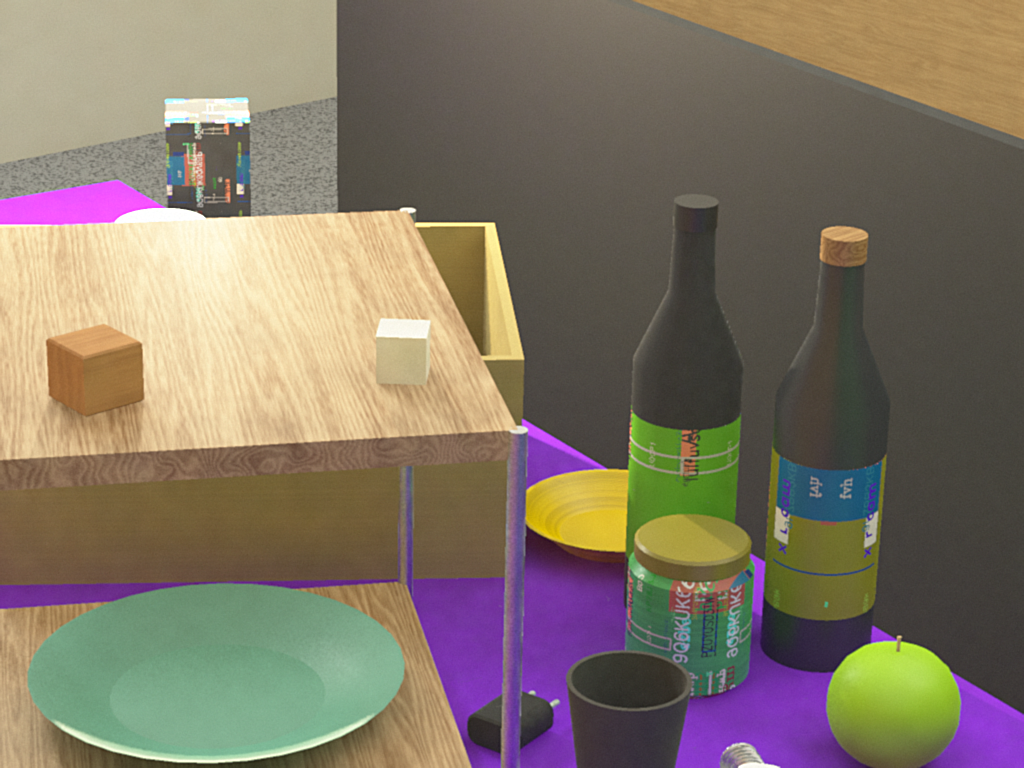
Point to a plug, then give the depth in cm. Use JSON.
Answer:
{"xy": [490, 721], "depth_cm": 166.7}

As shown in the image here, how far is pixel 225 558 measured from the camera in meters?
1.883

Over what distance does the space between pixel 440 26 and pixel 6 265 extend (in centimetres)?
111.4

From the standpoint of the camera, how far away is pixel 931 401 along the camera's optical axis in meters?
2.165

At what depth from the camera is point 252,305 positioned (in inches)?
62.20

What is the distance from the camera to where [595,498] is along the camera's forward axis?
6.609 feet

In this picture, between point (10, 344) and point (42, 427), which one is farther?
point (10, 344)

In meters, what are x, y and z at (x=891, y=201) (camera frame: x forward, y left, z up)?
(2.158, -0.312, 0.150)

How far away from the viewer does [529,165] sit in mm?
2597

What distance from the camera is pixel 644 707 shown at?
162.7 cm

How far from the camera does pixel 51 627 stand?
1.782m

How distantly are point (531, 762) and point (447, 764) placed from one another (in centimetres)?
6.5

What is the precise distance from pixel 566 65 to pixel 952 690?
102.5 centimetres

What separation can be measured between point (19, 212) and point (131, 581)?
85.9 centimetres

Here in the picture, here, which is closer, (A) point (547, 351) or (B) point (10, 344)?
(B) point (10, 344)

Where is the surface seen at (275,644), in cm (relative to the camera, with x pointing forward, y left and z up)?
(175.4, 15.8, -17.4)

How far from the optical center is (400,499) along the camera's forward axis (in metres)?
1.830

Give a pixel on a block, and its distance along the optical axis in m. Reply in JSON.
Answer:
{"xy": [403, 351], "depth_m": 1.461}

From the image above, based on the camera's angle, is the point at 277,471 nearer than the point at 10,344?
Yes
